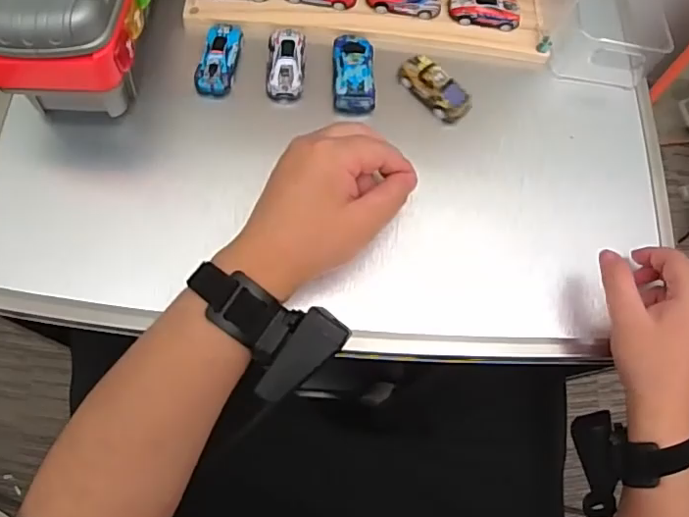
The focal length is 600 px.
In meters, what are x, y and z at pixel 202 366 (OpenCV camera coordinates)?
(-0.088, 0.067, 0.361)

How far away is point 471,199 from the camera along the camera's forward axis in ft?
1.52

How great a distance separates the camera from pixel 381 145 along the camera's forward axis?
1.307 feet

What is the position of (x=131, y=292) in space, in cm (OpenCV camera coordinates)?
(-15.3, 2.6, 41.6)

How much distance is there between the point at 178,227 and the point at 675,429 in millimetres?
393

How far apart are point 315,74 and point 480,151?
15.0cm

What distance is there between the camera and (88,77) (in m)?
0.36

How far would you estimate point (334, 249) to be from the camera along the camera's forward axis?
38.1cm

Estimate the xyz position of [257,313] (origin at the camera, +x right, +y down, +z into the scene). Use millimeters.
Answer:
(-53, 33, 362)

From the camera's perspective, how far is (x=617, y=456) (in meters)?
0.41

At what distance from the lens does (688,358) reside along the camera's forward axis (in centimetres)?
37.6

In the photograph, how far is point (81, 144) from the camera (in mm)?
444

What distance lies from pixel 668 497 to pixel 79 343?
556 mm

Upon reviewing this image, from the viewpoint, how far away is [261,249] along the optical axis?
37.8cm

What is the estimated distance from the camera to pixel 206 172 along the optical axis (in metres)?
0.45
